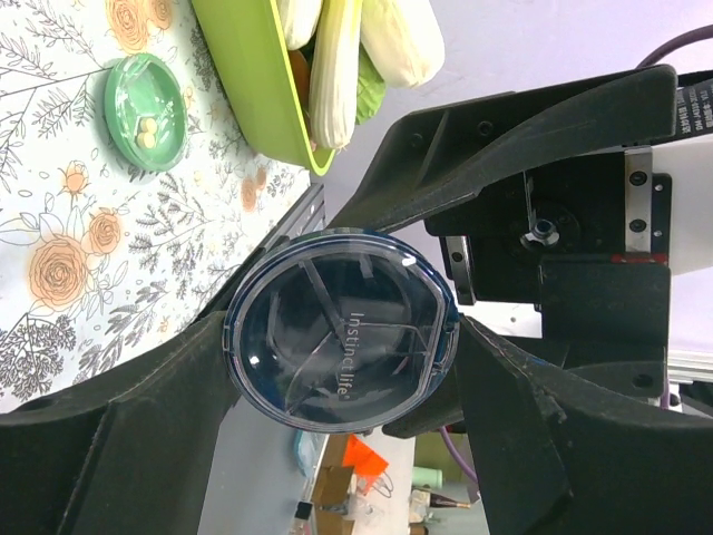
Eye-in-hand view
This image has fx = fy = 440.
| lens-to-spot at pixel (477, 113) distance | 0.173 metres. |
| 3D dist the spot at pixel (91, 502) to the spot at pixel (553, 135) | 0.158 metres. |
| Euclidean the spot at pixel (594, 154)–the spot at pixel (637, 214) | 0.030 metres. |
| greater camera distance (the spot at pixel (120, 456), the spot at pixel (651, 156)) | The spot at pixel (651, 156). |
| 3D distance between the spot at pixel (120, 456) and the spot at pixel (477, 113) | 0.164 metres. |
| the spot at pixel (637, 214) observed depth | 0.174 metres. |
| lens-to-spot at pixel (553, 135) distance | 0.146 metres. |
